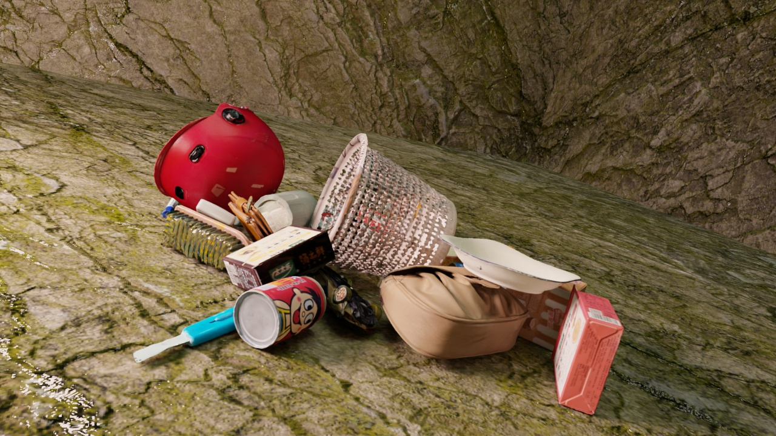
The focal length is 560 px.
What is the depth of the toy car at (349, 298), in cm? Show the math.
Opposite edges: (312, 273), (374, 325)
Actual span parallel to the image plane ≈ 10.8 cm
Span in the image = √((374 - 312)² + (325 - 273)²) = 81 px
Distance = focal length × actual span / span in the image = 560 × 10.8 / 81 = 74.7 cm
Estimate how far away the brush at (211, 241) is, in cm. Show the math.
Opposite edges: (170, 208), (250, 242)
Actual span parallel to the image plane ≈ 12.6 cm
Span in the image = √((250 - 170)² + (242 - 208)²) = 87 px
Distance = focal length × actual span / span in the image = 560 × 12.6 / 87 = 81.1 cm
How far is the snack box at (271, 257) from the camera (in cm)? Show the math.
Opposite edges: (227, 273), (329, 239)
Actual span parallel to the image plane ≈ 14.0 cm
Span in the image = √((329 - 227)² + (273 - 239)²) = 108 px
Distance = focal length × actual span / span in the image = 560 × 14.0 / 108 = 72.6 cm
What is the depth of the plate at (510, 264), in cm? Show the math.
Opposite edges: (440, 234), (560, 286)
Actual span parallel to the image plane ≈ 17.5 cm
Span in the image = √((560 - 440)² + (286 - 234)²) = 131 px
Distance = focal length × actual span / span in the image = 560 × 17.5 / 131 = 74.8 cm
